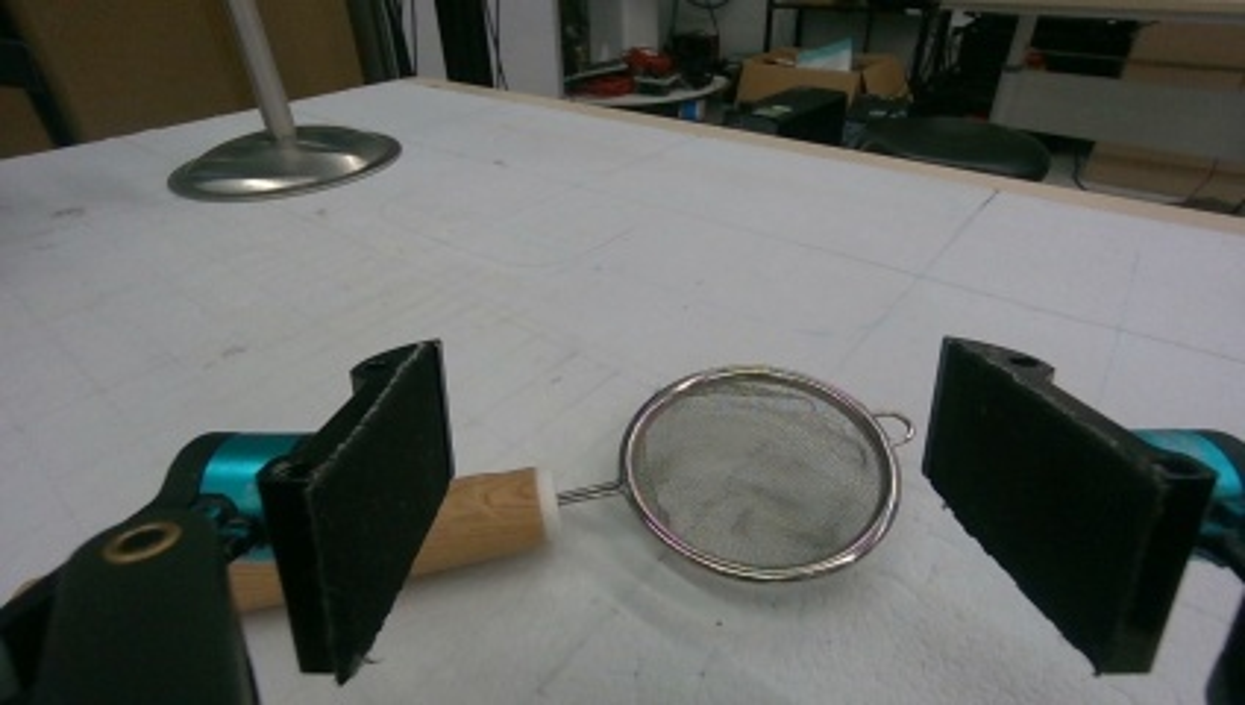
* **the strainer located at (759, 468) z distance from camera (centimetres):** 18
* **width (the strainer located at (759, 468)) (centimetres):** 7
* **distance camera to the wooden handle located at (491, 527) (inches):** 6
